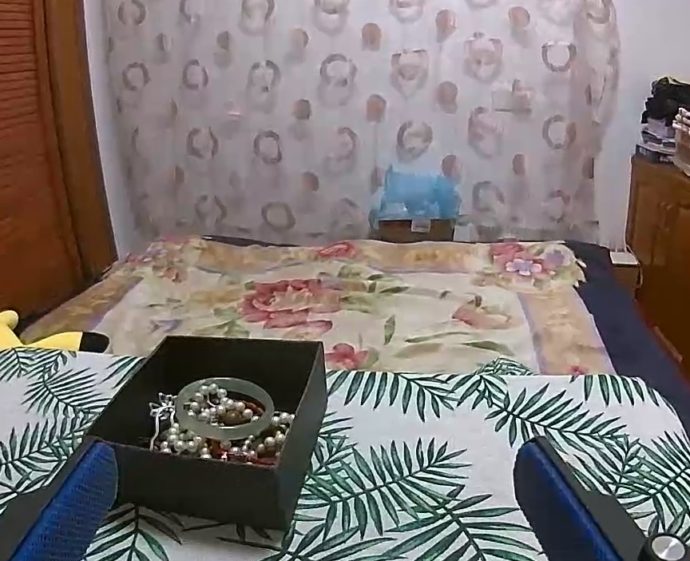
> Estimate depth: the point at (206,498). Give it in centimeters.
25.6 cm
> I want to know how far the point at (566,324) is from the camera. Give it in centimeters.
103.0 cm
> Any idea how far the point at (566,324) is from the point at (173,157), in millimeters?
1866 mm
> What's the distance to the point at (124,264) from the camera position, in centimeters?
143.2 cm
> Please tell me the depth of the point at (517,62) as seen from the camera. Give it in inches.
71.7 in
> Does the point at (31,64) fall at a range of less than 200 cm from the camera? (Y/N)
Y
